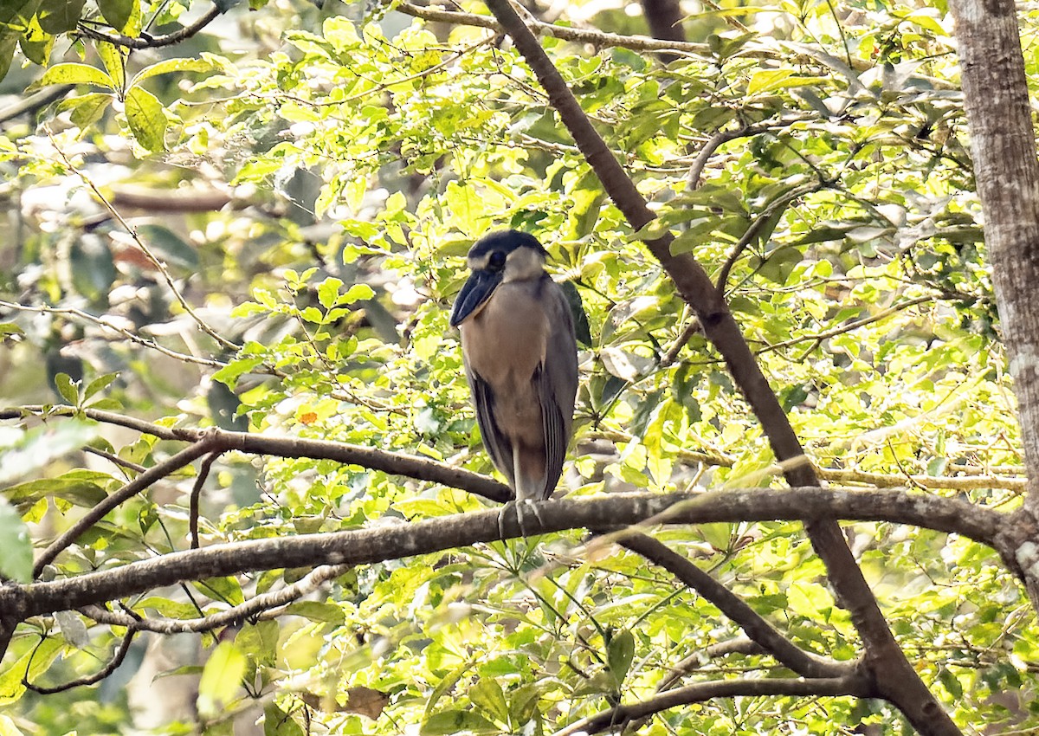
How much farther away does the surface at x=811, y=313 sit than the green leaf at pixel x=73, y=76? Answer in a sentence.
Answer: The difference in camera distance, the surface at x=811, y=313 minus the green leaf at pixel x=73, y=76, is 0.44 metres.
Say how much deeper the bird at pixel x=519, y=361 sits than the surface at x=985, y=9. Answer in a sentence.
Answer: The bird at pixel x=519, y=361 sits deeper in the scene than the surface at x=985, y=9, by 0.70 metres.
Depth reading at the surface at x=251, y=631? Answer in a sentence.
Answer: From the look of it, the surface at x=251, y=631 is 1.75 metres from the camera.
So how far away from us is the surface at x=1021, y=248 in this picture? Answer in a sentence.
Answer: The surface at x=1021, y=248 has a depth from the camera of 1.59 metres.
how far is it the bird at pixel x=519, y=361 to the surface at x=251, y=631
Answer in a sentence.
Answer: The distance from the bird at pixel x=519, y=361 to the surface at x=251, y=631 is 0.71 metres.
